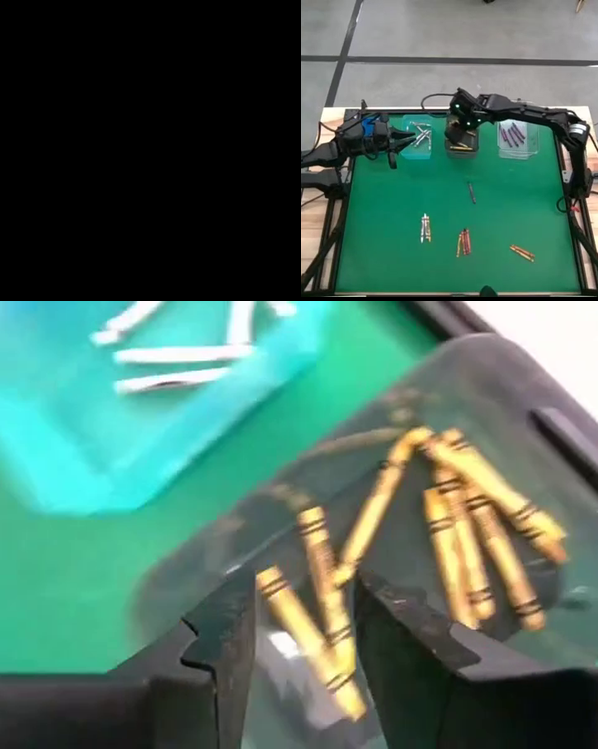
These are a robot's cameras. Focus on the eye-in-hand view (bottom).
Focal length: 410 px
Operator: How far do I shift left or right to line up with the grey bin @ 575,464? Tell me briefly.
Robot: 4.7 inches right, approximately.
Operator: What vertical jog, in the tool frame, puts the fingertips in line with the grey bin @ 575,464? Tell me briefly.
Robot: A correction of 0.7 inches up.
